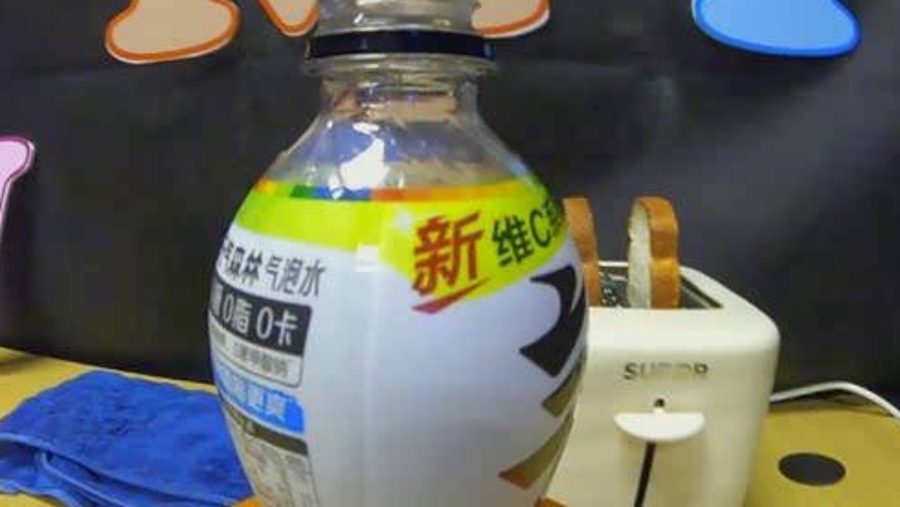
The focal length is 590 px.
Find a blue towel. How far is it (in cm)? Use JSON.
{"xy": [109, 445], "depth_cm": 27.9}
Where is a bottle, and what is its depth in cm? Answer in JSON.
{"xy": [395, 280], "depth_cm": 6.2}
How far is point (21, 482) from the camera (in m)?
0.252
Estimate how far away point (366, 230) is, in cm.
6.4
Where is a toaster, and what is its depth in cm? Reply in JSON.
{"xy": [680, 362], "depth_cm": 18.1}
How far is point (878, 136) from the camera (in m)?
0.352
